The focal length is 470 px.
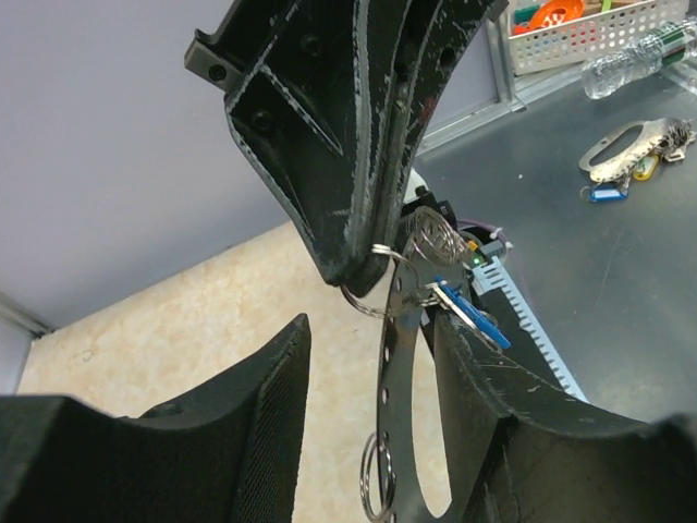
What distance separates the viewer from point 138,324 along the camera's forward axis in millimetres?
839

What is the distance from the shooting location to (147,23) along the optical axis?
655 mm

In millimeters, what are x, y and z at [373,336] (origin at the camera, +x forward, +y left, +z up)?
(634, -34, -101)

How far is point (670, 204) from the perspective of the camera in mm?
574

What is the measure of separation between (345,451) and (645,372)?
339 mm

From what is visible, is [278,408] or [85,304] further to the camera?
[85,304]

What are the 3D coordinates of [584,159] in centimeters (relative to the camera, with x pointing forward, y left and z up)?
(66.6, -34.5, 14.9)

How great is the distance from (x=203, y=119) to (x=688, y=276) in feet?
2.332

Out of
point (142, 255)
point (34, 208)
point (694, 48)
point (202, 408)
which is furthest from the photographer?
point (142, 255)

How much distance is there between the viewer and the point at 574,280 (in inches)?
22.16

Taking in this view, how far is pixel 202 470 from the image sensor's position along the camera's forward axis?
0.063 meters

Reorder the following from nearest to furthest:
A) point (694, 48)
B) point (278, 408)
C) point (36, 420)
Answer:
point (36, 420)
point (278, 408)
point (694, 48)

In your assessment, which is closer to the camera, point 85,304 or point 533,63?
point 533,63

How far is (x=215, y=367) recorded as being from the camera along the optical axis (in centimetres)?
70.6

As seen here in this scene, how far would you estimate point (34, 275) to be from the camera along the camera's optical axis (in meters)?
0.896

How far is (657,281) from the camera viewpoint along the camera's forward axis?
0.521 m

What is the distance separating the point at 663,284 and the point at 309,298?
1.535ft

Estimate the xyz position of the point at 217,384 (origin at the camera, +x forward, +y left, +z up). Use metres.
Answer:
(0.092, 0.025, -0.024)

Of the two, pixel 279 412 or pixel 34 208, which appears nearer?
pixel 279 412

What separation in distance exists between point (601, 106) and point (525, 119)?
0.118m

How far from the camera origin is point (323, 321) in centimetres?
68.1

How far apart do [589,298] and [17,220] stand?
892 mm

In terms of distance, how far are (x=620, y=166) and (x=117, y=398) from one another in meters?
0.818
